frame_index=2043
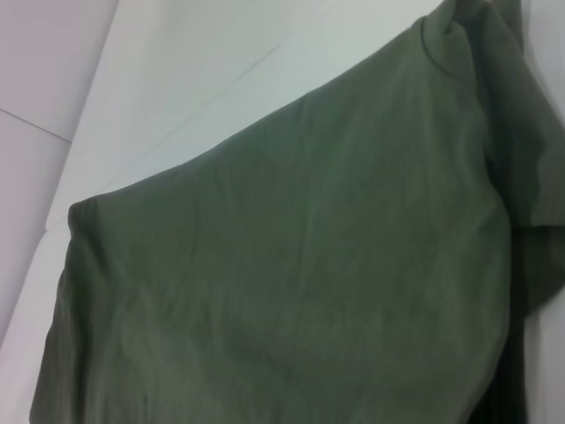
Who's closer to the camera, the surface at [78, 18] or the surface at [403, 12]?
surface at [403, 12]

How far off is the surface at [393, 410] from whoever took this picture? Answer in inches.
9.0

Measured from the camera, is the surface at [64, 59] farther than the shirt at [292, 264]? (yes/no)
Yes

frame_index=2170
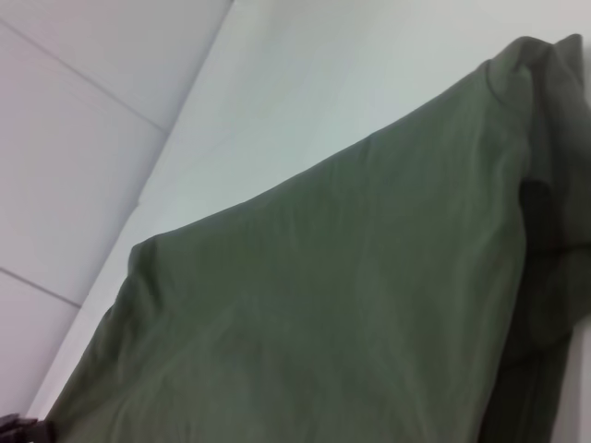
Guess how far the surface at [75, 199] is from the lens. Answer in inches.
39.2

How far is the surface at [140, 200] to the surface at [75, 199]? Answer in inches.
4.4

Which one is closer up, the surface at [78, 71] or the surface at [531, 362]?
surface at [531, 362]

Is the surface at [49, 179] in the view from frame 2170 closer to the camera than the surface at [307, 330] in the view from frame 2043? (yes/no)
No

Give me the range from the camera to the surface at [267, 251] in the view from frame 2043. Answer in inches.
13.6

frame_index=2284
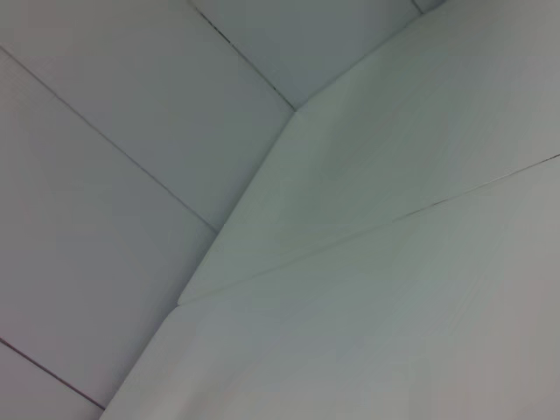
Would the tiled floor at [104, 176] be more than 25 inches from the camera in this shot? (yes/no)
Yes

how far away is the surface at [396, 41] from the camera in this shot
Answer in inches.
40.7

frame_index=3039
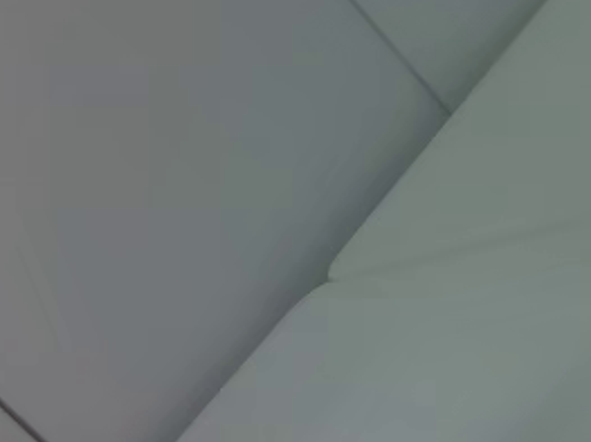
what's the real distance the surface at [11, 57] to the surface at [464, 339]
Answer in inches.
15.1

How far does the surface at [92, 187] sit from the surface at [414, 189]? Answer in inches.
8.6

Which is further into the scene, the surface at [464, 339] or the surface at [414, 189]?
surface at [414, 189]

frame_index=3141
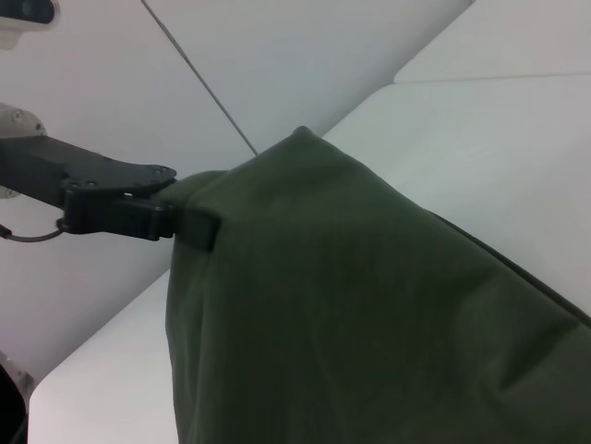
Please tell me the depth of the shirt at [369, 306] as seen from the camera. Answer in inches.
12.5

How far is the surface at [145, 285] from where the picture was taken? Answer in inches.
28.4

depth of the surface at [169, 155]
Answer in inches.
27.9

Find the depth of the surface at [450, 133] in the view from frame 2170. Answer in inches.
12.7

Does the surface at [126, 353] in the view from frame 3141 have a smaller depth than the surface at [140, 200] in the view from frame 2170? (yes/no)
Yes

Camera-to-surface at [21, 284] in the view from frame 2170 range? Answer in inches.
35.9

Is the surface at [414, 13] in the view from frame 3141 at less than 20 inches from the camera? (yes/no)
No

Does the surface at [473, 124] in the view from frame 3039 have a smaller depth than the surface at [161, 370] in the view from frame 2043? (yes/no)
No

